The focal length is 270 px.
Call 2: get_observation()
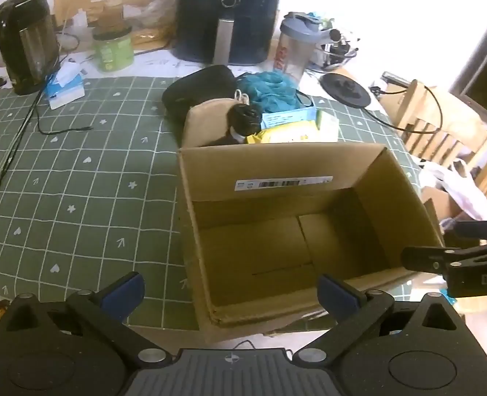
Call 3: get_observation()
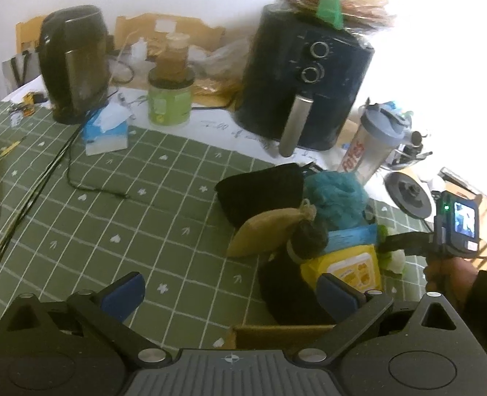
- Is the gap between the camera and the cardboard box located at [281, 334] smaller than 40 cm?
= yes
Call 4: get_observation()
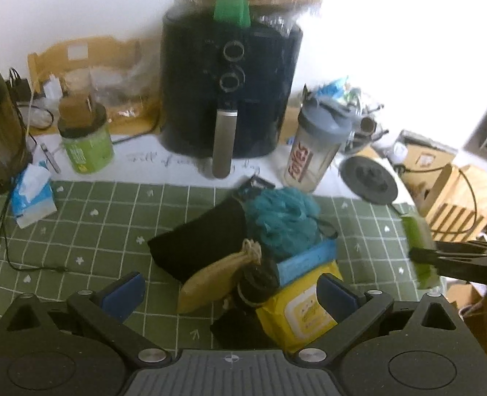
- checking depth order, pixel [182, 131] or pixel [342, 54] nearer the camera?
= pixel [182, 131]
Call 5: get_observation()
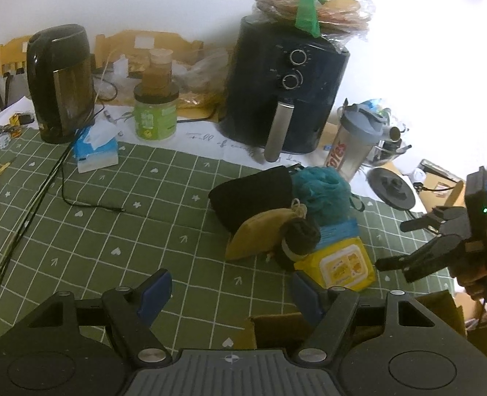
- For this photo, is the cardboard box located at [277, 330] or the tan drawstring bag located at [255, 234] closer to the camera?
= cardboard box
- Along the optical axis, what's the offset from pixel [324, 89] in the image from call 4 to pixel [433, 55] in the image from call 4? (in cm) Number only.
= 12.7
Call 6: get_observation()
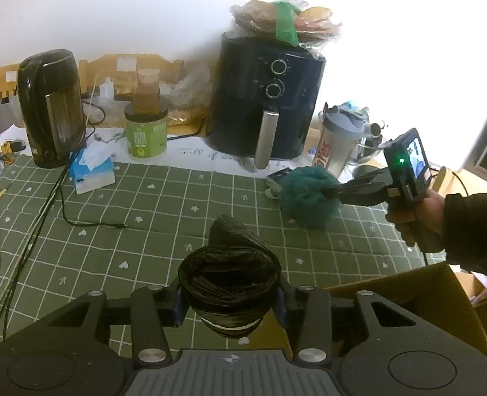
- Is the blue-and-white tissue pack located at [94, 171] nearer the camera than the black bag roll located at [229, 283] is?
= no
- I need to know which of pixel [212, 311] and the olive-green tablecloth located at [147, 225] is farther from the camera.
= olive-green tablecloth located at [147, 225]
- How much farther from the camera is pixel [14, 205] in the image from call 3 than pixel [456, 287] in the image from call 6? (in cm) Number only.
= 9.8
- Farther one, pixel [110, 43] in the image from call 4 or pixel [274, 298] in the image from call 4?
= pixel [110, 43] in the image from call 4
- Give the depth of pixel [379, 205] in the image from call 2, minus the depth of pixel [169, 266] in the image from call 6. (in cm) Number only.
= -6.5
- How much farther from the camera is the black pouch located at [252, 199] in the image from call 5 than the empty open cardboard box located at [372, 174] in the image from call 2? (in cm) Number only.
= 5.0
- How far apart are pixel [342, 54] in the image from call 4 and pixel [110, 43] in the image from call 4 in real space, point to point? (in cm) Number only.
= 66.3
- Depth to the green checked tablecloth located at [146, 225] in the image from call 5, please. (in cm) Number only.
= 40.3
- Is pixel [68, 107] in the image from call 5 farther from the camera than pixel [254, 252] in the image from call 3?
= yes
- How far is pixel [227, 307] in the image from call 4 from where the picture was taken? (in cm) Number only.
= 34.2
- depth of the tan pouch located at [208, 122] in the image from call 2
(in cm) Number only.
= 40.5
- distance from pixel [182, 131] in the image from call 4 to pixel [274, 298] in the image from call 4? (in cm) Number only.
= 32.0
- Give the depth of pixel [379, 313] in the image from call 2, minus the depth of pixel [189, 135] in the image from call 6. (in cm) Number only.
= -59.7
